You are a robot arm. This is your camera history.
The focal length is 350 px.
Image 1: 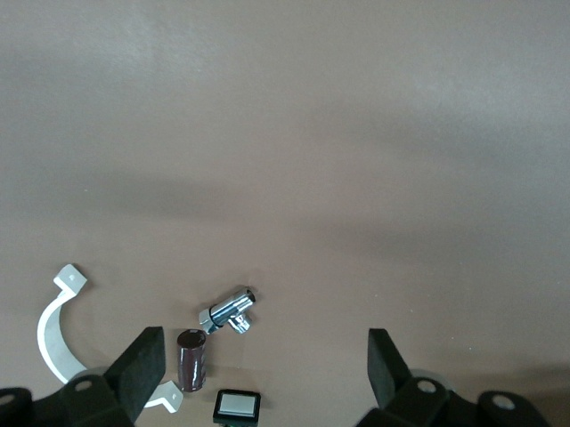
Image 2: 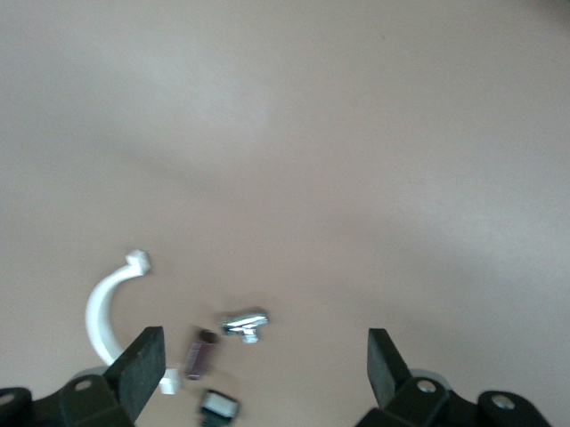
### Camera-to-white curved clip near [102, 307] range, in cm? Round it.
47 cm

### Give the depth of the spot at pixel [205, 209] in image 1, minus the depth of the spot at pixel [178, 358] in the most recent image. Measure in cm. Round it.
-16 cm

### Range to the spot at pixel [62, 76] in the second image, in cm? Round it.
43 cm

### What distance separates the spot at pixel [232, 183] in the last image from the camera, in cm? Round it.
44 cm

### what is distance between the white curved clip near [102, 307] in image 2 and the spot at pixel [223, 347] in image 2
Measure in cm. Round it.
17 cm

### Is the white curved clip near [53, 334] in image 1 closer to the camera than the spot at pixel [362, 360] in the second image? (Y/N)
Y

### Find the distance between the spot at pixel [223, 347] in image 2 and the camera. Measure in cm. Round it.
47 cm

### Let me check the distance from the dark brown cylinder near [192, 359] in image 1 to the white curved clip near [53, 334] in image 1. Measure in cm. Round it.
16 cm

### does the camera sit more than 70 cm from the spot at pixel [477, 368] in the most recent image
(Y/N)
N

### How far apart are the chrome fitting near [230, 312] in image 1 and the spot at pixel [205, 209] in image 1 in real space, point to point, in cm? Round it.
11 cm

